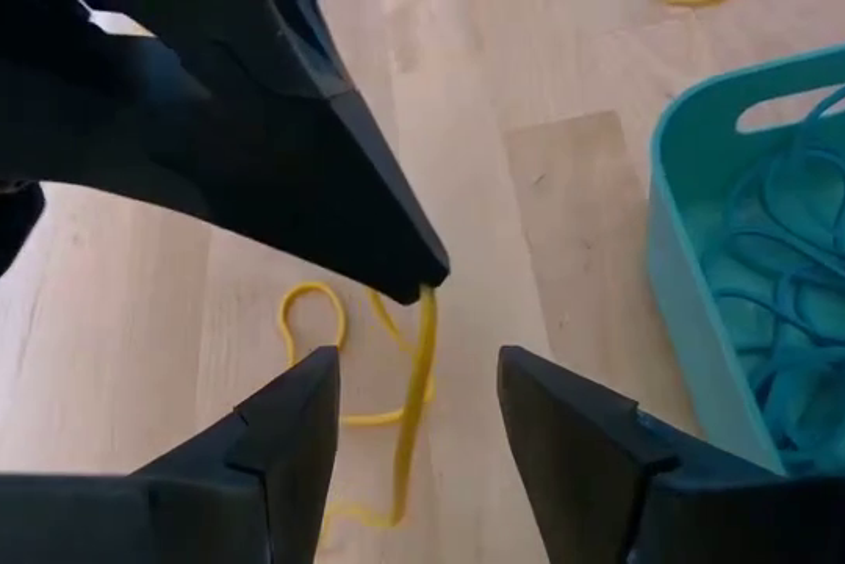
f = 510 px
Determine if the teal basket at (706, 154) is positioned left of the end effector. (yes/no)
No

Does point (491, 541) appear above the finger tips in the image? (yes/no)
No.

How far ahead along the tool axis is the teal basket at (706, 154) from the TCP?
About 65 millimetres along the axis.

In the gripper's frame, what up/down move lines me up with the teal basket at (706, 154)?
The gripper should go 41 millimetres up.

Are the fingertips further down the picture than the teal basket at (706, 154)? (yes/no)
Yes.

